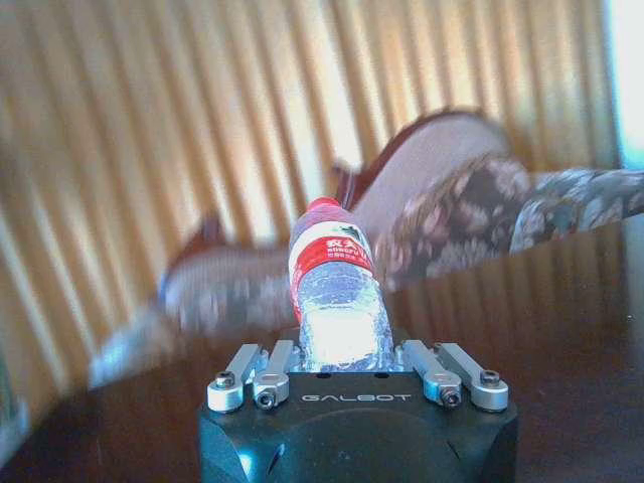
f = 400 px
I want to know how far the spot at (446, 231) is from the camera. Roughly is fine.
The z-distance from the camera to the spot at (446, 231) is 1.5 m.
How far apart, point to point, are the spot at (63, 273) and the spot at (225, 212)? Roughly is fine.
The Euclidean distance from the spot at (63, 273) to the spot at (225, 212) measures 0.9 m.
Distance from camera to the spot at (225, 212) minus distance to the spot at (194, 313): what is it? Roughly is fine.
In this image, the spot at (225, 212) is behind the spot at (194, 313) by roughly 0.8 m.
